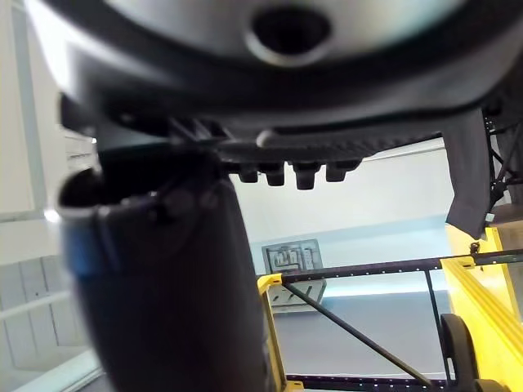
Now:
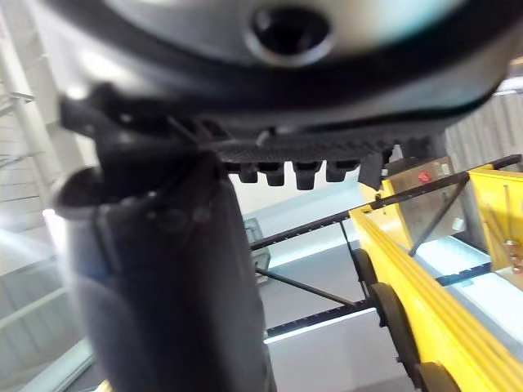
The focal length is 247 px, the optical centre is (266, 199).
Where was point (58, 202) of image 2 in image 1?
on the gripper
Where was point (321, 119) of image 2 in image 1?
on the gripper
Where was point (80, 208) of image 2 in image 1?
on the gripper
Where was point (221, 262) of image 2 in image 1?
on the gripper
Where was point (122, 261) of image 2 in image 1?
on the gripper
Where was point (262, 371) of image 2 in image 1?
on the gripper
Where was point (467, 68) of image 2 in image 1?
moved
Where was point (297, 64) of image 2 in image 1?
moved
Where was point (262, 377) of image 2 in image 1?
on the gripper
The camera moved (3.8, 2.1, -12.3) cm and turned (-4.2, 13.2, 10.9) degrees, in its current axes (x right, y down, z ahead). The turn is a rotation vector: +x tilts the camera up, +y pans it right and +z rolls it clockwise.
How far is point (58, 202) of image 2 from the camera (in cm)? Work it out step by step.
Same point in image 1: it moves with the camera, so can't triangulate
Depth ~ 5.1 cm
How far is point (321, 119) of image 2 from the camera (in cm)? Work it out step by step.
Same point in image 1: it moves with the camera, so can't triangulate
Depth ~ 6.0 cm
